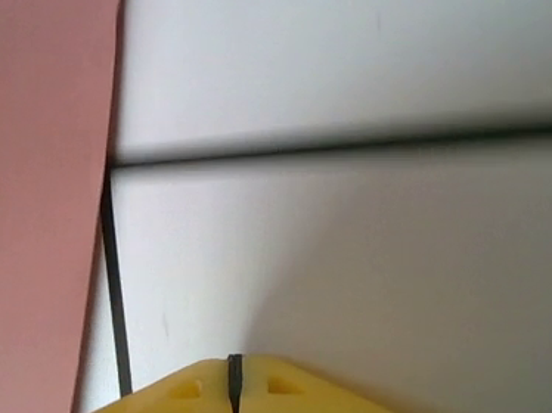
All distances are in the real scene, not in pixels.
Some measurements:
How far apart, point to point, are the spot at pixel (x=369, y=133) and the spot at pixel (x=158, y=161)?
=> Just about 4.1 cm.
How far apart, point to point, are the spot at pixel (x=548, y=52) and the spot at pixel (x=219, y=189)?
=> Just about 5.1 cm.
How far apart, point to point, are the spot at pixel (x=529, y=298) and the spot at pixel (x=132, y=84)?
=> Just about 7.2 cm.
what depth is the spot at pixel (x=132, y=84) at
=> The depth is 10.4 cm.
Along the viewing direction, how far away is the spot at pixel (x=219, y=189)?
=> About 9.6 cm from the camera.
